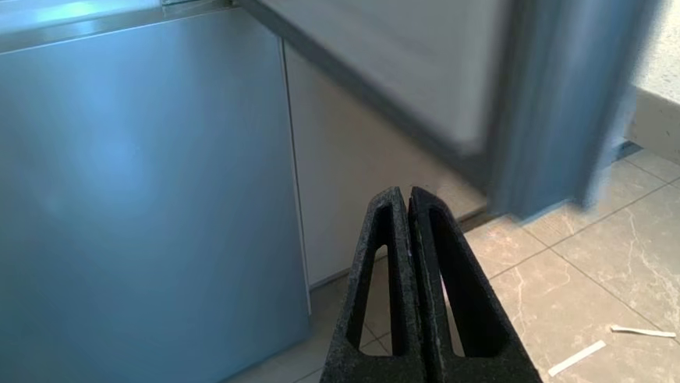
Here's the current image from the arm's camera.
Query: Check whether the distance from the camera to the point at <360, 178> is below 210 centimetres. Yes or no?
Result: Yes
Query: please estimate depth for the point at <230, 85>
(in cm) A rough figure will do. Write numbers in words.
Result: Seventy-six centimetres
Query: Estimate the distance that separates the point at <314, 304> and the point at <46, 240>. (in cm) A rough figure will do. Write numbers in words.
Result: Sixty-six centimetres
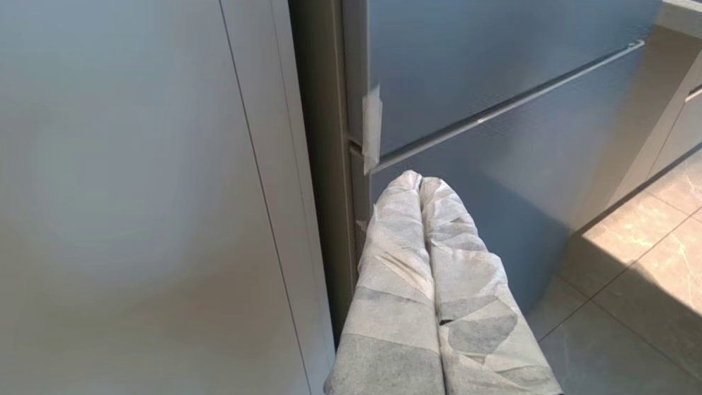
Query: Check whether the distance from the camera to the point at <622, 253> is below 200 centimetres. Yes or no?
Result: Yes
Query: please estimate depth for the point at <35, 165>
(in cm) A rough figure will do. Write numbers in words.
Result: Forty-one centimetres
Query: Estimate the distance that separates the point at <632, 320> and the point at <660, 389>. (in cm) A rough figure will do. Write numbers in words.
Result: Twenty centimetres
